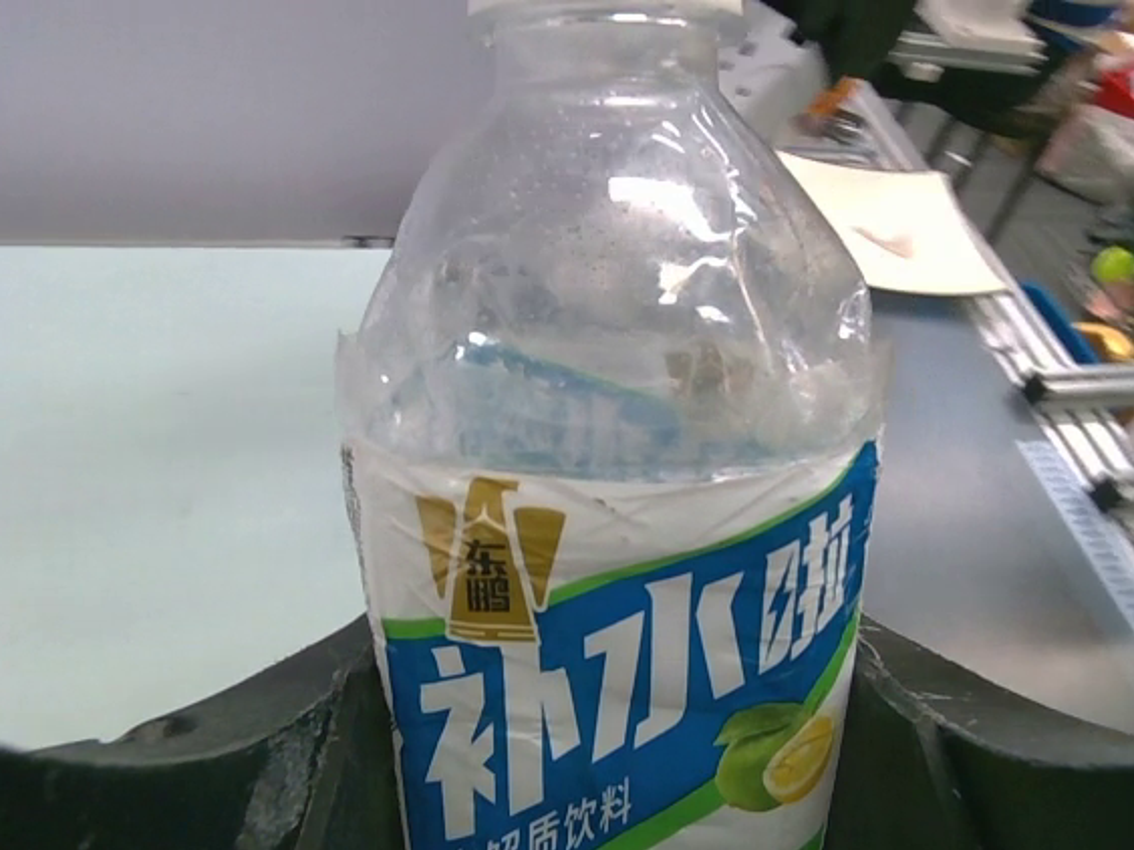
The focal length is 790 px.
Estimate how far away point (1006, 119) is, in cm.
150.3
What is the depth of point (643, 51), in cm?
8.9
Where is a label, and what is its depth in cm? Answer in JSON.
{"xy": [615, 659], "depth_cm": 8.6}
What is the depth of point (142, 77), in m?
0.601
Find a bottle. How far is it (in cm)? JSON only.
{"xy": [611, 373], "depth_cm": 8.0}
